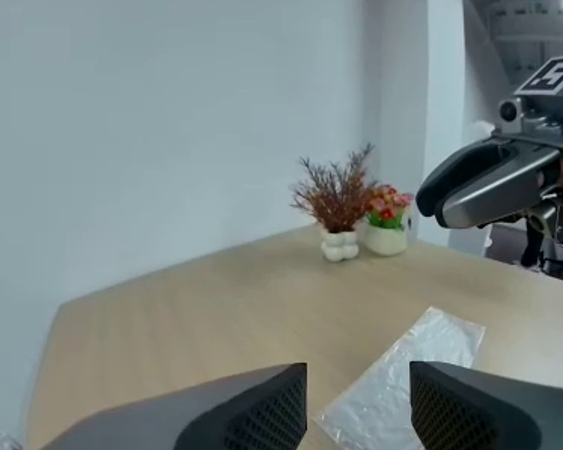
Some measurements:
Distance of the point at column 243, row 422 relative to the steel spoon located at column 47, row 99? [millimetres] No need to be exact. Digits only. No steel spoon in view.
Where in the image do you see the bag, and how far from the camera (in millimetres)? column 378, row 399, 199 mm
